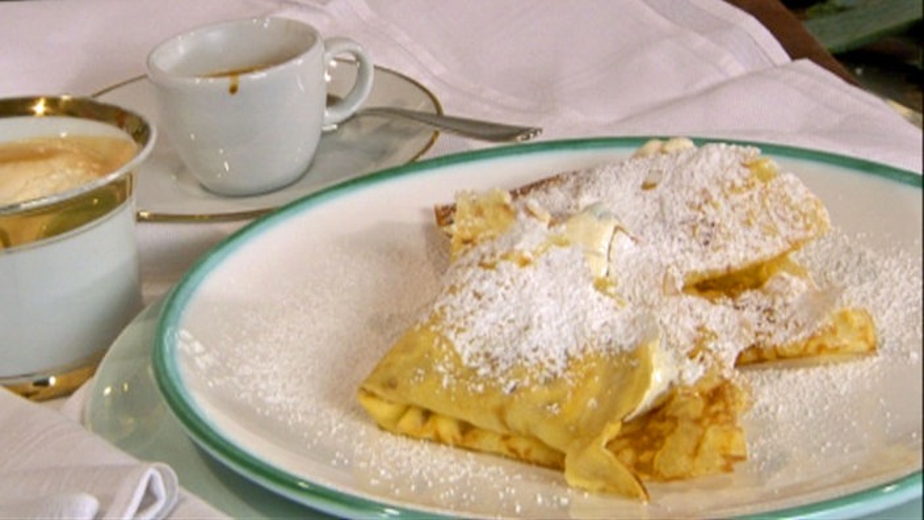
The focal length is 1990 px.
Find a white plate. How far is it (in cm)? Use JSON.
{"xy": [324, 168], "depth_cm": 76.7}
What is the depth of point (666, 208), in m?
0.59
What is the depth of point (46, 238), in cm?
61.2
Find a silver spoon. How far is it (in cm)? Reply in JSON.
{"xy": [454, 125], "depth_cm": 76.3}
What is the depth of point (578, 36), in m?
0.85
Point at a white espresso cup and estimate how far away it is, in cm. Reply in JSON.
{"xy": [250, 99], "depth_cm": 71.8}
